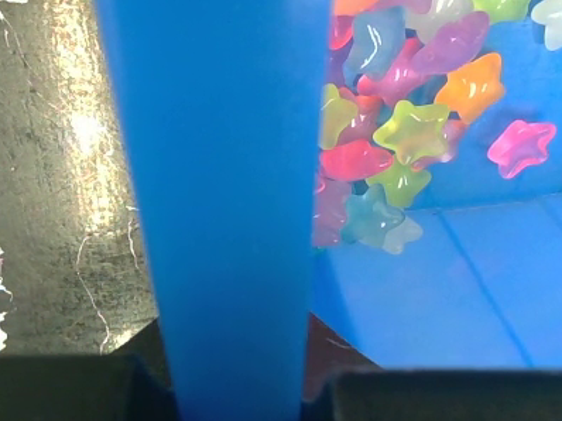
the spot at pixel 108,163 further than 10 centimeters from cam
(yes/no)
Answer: Yes.
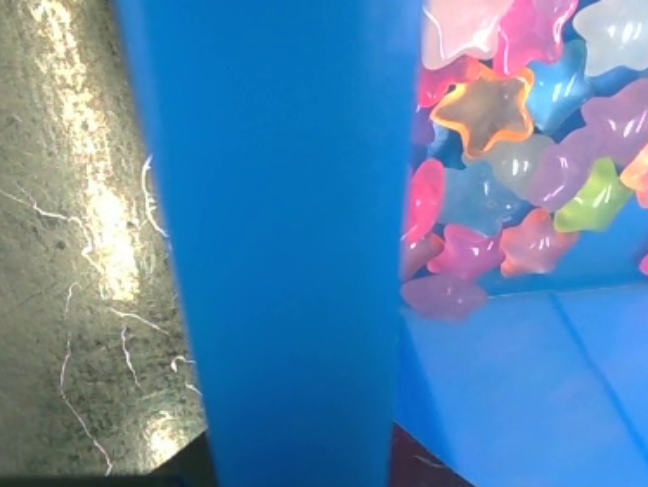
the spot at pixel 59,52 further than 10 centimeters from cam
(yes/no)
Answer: Yes.
